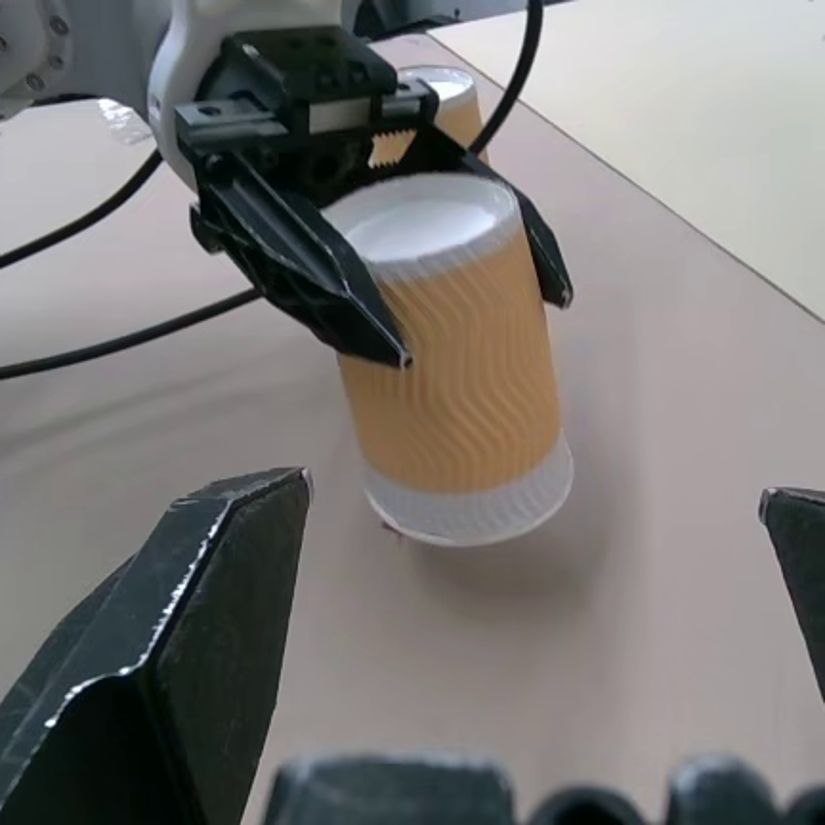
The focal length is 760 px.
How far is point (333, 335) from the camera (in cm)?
17.7
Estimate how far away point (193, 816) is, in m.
0.06
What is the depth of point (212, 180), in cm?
18.8
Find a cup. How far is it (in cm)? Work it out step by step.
Position in the image: (468, 463)
Edges: (412, 176), (480, 544)
Apparent span = sqrt((480 - 412)**2 + (544 - 176)**2) = 374 px
Physical span ~ 10.9 cm
Distance from the camera = focal length * physical span / apparent span = 760 * 10.9 / 374 = 22.1 cm
